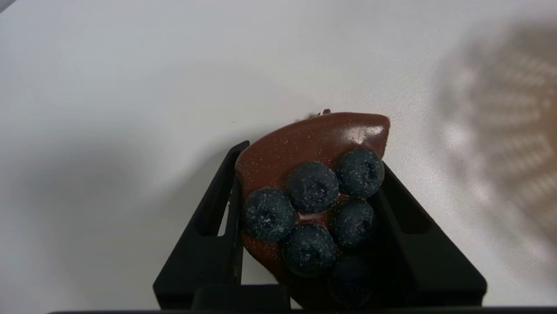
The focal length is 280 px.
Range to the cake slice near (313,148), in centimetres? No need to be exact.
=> 11 cm.
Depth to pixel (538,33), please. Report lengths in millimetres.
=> 141 mm.
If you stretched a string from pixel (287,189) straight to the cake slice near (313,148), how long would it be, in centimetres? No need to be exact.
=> 2 cm.
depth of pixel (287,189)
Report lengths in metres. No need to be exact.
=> 0.10 m.
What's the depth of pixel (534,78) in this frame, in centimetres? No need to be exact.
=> 14 cm.
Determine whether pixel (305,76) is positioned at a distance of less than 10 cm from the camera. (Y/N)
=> N.
